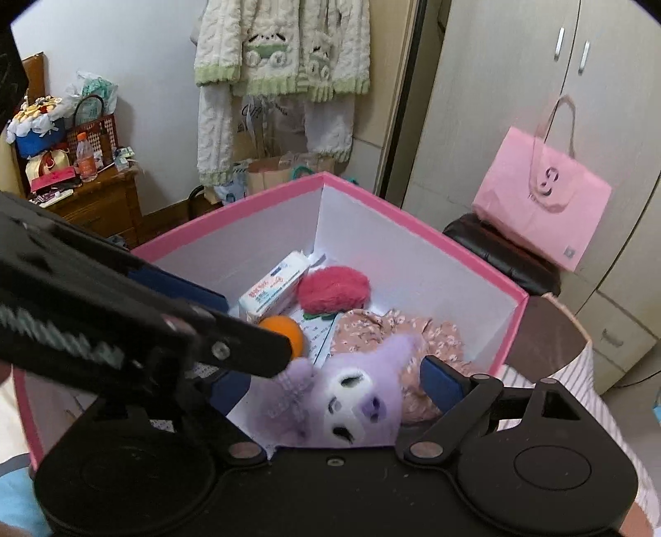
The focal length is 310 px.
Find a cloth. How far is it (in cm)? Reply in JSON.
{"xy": [361, 331], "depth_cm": 22.9}
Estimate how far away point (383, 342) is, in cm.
20.5
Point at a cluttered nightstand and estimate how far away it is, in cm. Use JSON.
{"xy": [104, 205], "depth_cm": 79.8}
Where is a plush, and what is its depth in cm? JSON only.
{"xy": [331, 289], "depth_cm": 25.8}
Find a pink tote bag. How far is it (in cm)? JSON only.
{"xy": [536, 194], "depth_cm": 60.4}
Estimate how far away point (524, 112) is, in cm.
59.2
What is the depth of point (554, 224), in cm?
58.9
